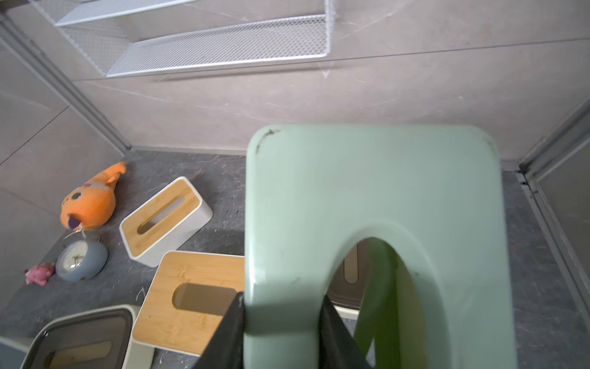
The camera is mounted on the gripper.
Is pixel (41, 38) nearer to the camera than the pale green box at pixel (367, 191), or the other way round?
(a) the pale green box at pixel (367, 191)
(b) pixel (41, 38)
(a) the pale green box at pixel (367, 191)
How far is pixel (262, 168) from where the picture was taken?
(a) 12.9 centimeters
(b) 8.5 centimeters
(b) 8.5 centimeters
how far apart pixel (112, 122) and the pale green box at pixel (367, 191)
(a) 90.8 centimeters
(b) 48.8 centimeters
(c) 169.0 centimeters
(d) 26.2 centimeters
(a) 90.8 centimeters
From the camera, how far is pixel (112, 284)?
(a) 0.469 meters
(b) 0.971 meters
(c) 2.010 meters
(a) 0.469 meters
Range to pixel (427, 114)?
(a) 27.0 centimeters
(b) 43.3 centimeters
(b) 43.3 centimeters
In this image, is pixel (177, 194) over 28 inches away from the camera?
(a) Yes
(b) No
(b) No
